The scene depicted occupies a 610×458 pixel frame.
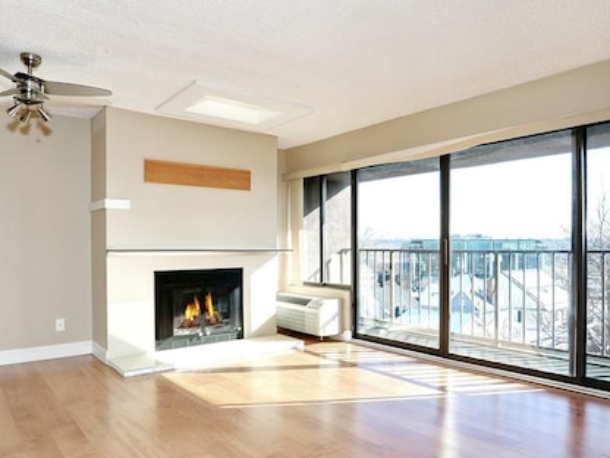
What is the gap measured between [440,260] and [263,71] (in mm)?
2429

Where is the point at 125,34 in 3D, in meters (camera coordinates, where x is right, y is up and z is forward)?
(-1.13, 1.22, 3.09)

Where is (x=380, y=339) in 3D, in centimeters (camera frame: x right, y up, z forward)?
(87, -127, 532)

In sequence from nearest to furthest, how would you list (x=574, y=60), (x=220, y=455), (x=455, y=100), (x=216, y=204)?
(x=220, y=455)
(x=574, y=60)
(x=455, y=100)
(x=216, y=204)

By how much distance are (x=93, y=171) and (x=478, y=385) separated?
14.0ft

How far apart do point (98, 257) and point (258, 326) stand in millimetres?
1900

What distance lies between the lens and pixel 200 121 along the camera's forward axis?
5.10m

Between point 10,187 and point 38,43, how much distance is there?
1.98 metres

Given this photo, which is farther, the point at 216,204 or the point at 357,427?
the point at 216,204

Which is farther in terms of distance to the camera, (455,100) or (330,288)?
(330,288)

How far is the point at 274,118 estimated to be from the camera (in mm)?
4964

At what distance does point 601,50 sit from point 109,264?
4420 millimetres

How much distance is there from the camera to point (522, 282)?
4428 millimetres

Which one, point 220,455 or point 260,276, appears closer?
point 220,455

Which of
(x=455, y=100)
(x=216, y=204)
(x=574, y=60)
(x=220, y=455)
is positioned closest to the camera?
(x=220, y=455)

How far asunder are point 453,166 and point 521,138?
695mm

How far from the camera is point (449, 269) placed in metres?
4.58

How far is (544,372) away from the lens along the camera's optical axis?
386 centimetres

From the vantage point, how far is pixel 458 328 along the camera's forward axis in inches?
185

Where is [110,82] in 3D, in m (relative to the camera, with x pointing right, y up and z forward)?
(-1.59, 1.19, 3.98)

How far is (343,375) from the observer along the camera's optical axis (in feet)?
13.6

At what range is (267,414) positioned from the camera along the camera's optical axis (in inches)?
124

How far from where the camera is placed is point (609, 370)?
142 inches
